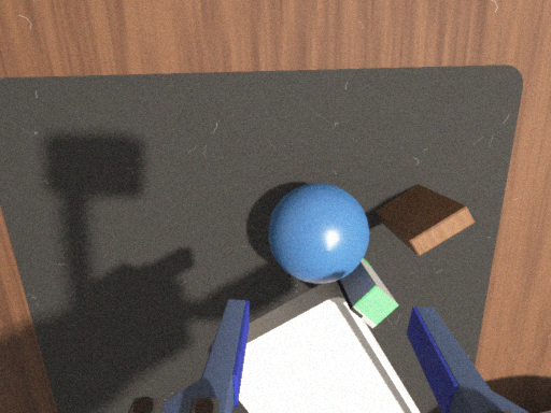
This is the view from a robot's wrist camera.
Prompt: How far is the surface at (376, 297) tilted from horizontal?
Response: Around 1 degree.

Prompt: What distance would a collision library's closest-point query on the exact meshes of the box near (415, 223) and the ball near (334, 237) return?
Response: Around 1.4 cm.

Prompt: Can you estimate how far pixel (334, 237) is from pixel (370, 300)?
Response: Around 4.3 cm.

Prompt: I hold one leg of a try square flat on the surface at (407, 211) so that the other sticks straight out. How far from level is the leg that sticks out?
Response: Around 0 degrees.

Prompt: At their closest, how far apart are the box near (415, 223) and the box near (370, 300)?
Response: Around 2.6 cm.

